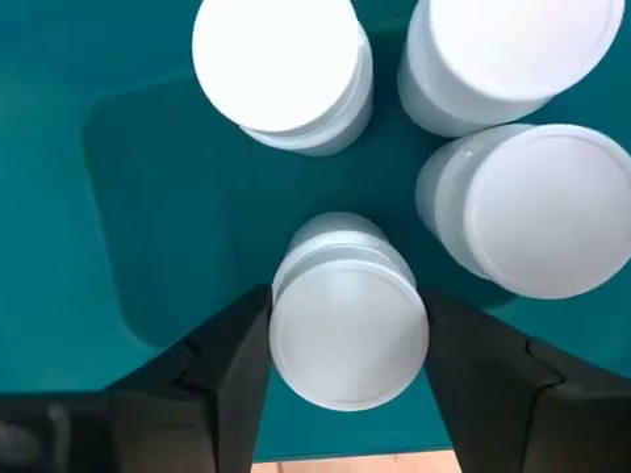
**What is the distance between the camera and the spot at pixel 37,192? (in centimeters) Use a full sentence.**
The range from the camera to the spot at pixel 37,192 is 15.2 centimetres.

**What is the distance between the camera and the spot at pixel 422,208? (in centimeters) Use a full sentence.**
The range from the camera to the spot at pixel 422,208 is 14.7 centimetres.

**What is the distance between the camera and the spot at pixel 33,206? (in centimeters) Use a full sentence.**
The range from the camera to the spot at pixel 33,206 is 14.9 centimetres.

